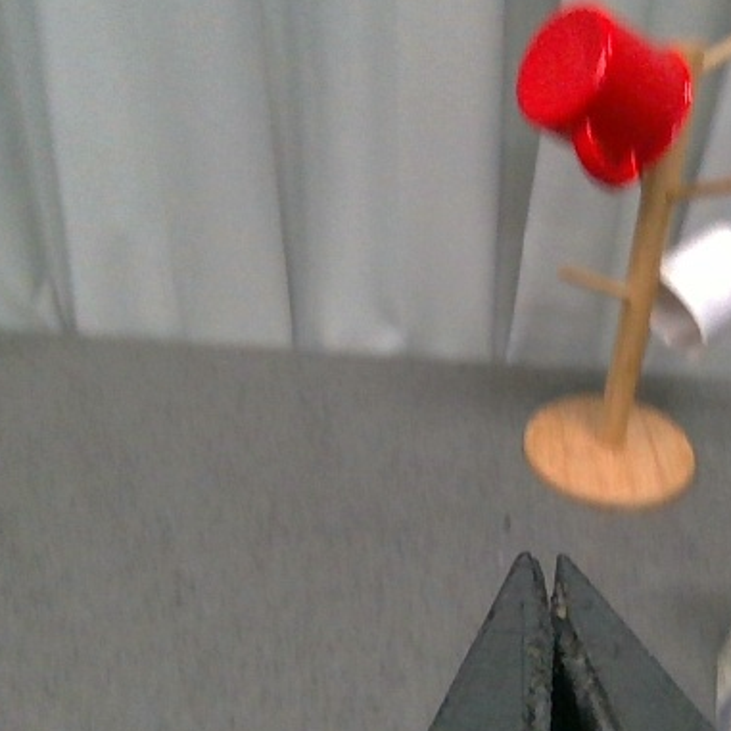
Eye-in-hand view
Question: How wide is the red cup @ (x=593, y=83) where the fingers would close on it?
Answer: 2.5 inches

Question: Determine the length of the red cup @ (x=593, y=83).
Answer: 3.5 inches

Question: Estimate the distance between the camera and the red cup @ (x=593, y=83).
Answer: 14.7 inches

